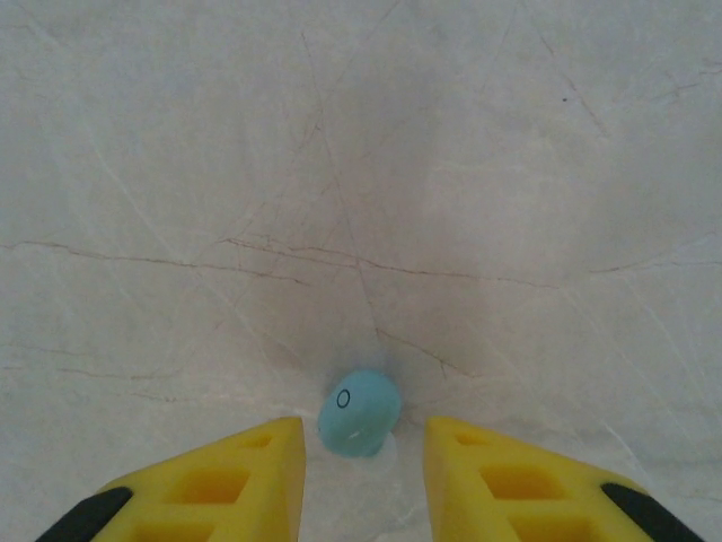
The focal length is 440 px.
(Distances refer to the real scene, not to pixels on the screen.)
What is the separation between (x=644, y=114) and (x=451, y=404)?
7.6 centimetres

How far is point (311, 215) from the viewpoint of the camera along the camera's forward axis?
0.315 feet

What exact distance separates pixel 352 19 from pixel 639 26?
0.179 feet

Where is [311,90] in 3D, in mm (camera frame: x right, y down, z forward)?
(-9, -36, 88)

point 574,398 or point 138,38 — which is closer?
point 138,38

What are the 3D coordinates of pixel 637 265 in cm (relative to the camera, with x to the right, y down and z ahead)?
(6.3, -0.2, 9.8)

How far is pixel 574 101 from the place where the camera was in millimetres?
88

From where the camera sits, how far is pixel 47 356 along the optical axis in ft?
0.35

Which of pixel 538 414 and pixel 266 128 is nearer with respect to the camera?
pixel 266 128

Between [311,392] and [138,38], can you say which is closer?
[138,38]

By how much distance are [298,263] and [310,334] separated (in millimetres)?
18

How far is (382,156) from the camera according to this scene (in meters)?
0.09

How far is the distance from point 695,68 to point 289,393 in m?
0.11

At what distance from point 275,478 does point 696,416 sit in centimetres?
10.7

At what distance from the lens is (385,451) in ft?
0.38

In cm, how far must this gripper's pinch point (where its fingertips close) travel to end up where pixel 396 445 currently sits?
2.5

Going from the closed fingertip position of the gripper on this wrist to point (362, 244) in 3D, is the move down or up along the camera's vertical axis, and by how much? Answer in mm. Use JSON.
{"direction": "up", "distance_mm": 41}

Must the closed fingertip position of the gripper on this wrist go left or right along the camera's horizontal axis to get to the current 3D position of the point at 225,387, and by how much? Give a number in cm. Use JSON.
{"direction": "left", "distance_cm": 3.4}

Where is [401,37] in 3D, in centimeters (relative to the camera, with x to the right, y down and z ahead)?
(0.9, -4.5, 8.5)

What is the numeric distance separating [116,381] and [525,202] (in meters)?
0.11

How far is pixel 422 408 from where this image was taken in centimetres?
11.1

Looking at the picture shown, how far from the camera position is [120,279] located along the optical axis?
0.333 feet

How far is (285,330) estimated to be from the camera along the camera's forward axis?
105 millimetres

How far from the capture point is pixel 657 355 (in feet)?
0.34

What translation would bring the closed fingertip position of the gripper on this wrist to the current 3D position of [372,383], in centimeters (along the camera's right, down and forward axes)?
(0.2, -1.1, 0.6)
